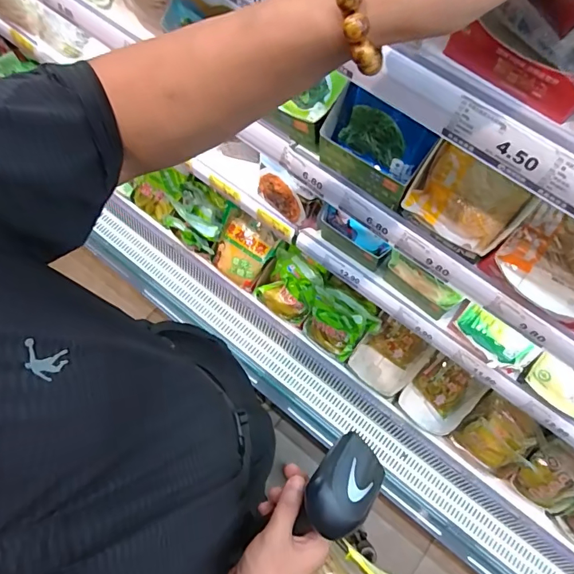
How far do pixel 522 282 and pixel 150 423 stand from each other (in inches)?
18.58

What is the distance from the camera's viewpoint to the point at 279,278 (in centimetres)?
111.1

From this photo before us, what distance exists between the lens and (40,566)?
0.738ft

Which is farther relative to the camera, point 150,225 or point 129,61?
point 150,225

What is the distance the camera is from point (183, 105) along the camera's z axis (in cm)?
31.8

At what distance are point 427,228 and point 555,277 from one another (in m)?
0.17

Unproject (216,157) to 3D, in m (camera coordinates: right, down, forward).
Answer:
(-0.149, -0.279, 0.962)

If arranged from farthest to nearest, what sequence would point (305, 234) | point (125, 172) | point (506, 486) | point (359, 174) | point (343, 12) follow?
point (506, 486) > point (305, 234) > point (359, 174) > point (125, 172) > point (343, 12)

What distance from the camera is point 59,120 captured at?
30.3 cm

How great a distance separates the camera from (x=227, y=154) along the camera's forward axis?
0.93 metres

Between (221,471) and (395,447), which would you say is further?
(395,447)

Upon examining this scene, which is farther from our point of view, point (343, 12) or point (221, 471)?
point (221, 471)

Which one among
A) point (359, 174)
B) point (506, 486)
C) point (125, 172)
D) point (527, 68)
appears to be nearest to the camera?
point (527, 68)

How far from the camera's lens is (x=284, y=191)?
0.84m

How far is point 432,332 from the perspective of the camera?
82.0cm

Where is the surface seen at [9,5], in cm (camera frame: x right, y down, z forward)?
(-64.9, -66.2, 107.9)

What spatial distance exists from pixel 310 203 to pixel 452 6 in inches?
22.90

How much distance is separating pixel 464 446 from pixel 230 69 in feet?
3.29

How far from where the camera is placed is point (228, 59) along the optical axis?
11.61 inches

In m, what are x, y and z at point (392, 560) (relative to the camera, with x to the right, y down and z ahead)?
(0.337, 0.861, 1.351)

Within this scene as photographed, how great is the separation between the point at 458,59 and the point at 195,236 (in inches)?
33.68

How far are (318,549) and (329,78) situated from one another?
1.834ft

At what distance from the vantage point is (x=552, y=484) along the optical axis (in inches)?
36.02
